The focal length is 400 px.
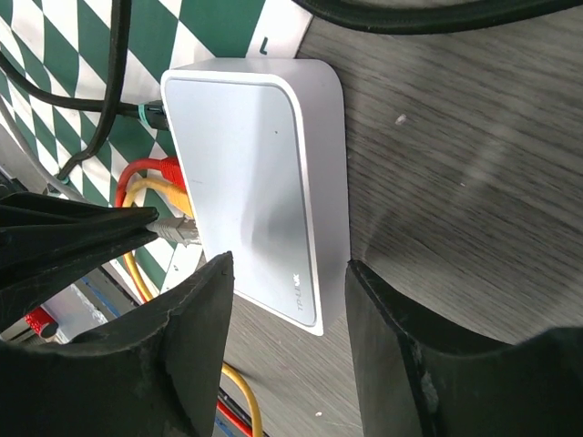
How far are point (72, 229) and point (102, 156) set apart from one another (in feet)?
0.313

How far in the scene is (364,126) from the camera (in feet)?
0.421

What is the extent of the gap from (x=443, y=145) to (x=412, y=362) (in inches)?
2.84

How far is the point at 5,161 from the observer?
491mm

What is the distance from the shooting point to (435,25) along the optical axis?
9.8 cm

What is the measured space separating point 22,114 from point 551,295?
0.417 metres

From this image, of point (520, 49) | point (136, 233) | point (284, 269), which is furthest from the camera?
point (136, 233)

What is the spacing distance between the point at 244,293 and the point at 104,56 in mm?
151

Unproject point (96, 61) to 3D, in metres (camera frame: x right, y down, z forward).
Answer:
(-0.111, -0.089, 0.223)

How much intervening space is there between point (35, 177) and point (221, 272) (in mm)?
400

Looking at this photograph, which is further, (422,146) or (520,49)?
(422,146)

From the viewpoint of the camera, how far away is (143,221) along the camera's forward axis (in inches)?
8.83

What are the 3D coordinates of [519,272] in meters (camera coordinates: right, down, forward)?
(0.068, 0.016, 0.116)

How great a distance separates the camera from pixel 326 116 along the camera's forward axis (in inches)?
4.77

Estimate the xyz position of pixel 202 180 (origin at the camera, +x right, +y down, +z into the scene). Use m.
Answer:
(-0.036, -0.015, 0.161)

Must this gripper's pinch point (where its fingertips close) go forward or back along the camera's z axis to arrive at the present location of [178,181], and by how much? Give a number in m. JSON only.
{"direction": "forward", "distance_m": 0.054}

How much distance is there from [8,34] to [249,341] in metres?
0.283

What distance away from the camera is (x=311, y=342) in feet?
0.690

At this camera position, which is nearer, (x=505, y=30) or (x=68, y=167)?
(x=505, y=30)

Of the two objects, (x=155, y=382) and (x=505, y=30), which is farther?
(x=505, y=30)

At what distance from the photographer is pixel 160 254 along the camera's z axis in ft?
0.942

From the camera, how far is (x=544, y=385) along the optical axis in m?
0.036

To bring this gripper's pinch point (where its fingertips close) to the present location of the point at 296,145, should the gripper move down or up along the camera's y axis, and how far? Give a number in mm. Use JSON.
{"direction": "up", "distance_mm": 39}

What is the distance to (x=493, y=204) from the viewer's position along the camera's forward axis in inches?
4.40

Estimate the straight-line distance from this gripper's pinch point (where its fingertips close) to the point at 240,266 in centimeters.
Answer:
3.1

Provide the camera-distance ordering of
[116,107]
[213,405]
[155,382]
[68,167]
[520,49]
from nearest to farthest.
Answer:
1. [155,382]
2. [520,49]
3. [213,405]
4. [116,107]
5. [68,167]

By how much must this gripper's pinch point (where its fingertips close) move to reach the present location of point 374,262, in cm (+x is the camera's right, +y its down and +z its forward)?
(3.5, 0.0, 0.3)
